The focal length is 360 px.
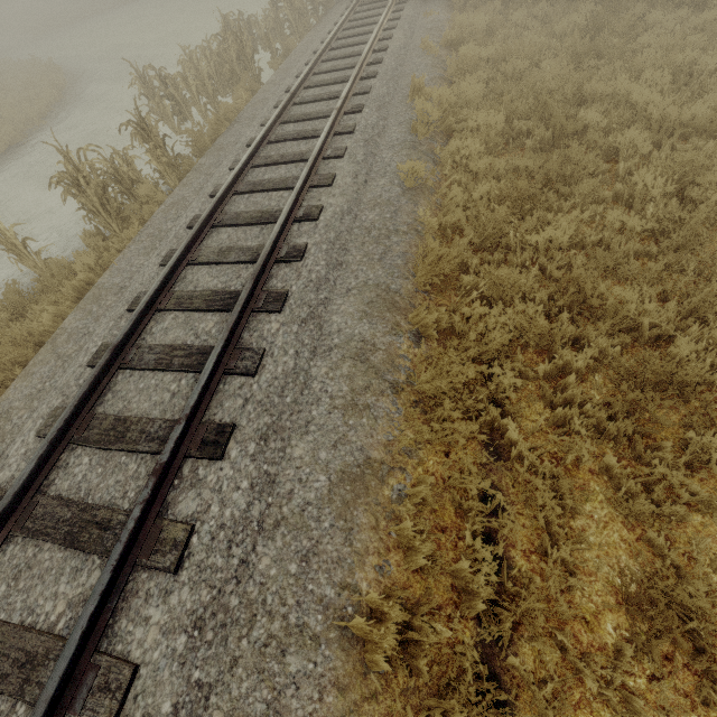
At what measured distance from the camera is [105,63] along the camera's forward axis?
21.4 m

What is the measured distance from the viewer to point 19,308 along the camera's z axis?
6.57 meters

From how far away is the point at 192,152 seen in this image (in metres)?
9.82

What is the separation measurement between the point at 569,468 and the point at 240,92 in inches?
499

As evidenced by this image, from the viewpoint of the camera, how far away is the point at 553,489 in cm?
337

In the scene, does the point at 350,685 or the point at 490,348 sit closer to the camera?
the point at 350,685

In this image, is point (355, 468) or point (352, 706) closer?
point (352, 706)

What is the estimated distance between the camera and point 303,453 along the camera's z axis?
3.64m

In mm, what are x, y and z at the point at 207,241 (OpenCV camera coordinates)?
(-2545, -1977, 6055)

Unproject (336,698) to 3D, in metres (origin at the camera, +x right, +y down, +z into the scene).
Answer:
(-0.16, 2.44, 2.57)

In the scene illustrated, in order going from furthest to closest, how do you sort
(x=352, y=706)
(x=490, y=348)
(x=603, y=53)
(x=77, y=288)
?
(x=603, y=53) > (x=77, y=288) > (x=490, y=348) > (x=352, y=706)

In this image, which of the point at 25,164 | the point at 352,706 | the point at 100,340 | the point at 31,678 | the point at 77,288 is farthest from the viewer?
the point at 25,164

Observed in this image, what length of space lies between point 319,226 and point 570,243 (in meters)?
3.65

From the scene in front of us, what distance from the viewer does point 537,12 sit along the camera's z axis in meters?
10.5

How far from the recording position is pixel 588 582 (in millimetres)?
3051

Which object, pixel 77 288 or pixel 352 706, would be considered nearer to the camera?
pixel 352 706

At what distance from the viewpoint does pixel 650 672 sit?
267 centimetres

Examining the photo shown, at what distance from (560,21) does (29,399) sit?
14.1m

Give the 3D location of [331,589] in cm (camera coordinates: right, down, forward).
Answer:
(-22, 188, 291)

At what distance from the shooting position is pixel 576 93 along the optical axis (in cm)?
721

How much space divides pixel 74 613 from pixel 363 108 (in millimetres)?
9622

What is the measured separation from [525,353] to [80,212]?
464 inches

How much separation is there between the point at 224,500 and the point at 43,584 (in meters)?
1.73
